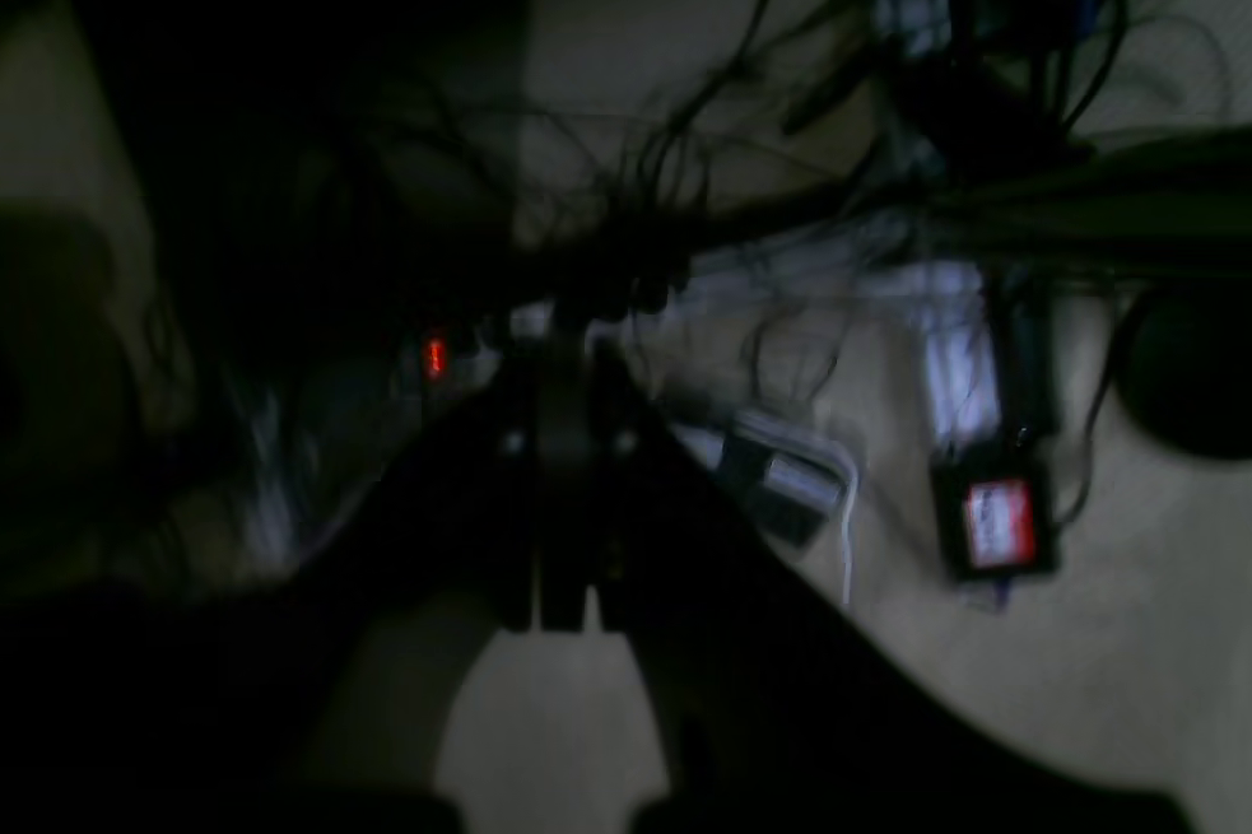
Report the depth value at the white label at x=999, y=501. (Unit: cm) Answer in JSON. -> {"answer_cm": 69.2}
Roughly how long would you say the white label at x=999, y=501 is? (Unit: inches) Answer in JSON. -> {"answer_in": 3.3}
